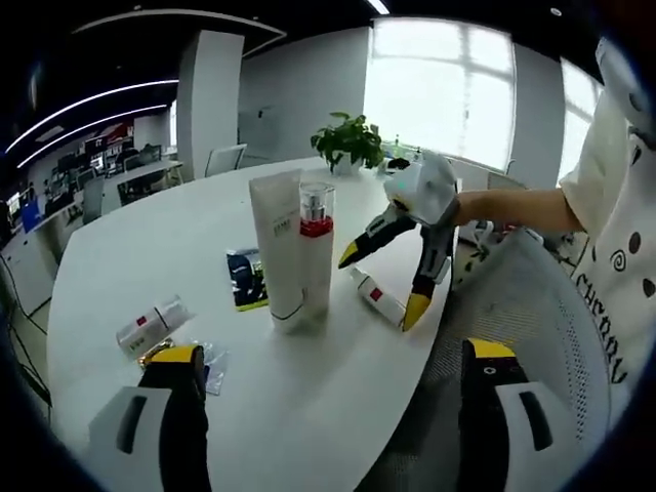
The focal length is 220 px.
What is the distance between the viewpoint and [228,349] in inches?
8.46

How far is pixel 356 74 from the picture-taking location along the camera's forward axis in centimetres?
202.0

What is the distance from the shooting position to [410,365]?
214 millimetres

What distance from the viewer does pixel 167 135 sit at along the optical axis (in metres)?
3.729

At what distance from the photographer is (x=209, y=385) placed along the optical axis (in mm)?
167

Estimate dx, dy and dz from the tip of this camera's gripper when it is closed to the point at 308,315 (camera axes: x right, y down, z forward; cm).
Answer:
(-3.0, 4.3, 15.2)

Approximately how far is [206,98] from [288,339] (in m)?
2.971

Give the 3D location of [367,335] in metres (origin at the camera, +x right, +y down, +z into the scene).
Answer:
(0.044, 0.114, 0.254)

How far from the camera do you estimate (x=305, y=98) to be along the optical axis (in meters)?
2.444

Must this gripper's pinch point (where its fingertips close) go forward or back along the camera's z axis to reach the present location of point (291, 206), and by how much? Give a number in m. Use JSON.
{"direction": "forward", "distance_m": 0.067}

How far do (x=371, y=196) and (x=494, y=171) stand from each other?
191.7cm

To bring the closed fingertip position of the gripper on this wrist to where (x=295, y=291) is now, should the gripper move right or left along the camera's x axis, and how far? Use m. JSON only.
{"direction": "left", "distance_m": 0.037}

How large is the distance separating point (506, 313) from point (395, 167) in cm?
140.4

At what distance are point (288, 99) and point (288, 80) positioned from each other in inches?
13.00

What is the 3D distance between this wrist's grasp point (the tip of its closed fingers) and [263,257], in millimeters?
96

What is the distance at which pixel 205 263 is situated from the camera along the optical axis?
353 millimetres

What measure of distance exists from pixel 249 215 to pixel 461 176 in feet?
7.195

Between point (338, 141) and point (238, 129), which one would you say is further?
point (238, 129)

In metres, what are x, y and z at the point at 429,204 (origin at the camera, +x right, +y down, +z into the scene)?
(0.103, -0.043, 0.212)

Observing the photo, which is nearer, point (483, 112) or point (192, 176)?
point (483, 112)

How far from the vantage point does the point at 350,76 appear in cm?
206.0

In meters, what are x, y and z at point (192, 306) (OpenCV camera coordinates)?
(-0.207, 0.091, 0.260)

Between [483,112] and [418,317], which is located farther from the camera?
[483,112]

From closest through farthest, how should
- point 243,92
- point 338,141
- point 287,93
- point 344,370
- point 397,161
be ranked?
point 344,370, point 338,141, point 397,161, point 287,93, point 243,92

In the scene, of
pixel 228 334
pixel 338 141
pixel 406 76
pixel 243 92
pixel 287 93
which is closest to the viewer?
pixel 228 334

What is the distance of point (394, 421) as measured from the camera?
0.505ft

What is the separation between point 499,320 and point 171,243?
616mm
